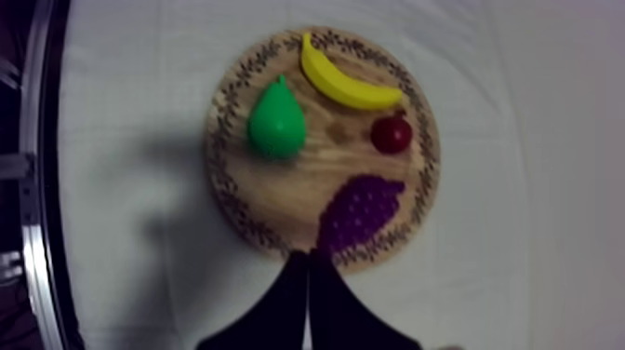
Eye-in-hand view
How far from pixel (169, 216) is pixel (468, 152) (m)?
0.419
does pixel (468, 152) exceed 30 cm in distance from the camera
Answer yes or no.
yes
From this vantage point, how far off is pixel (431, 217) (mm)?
479
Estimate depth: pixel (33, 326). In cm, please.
29.6
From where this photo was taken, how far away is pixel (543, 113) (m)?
0.517
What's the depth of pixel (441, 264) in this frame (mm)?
480
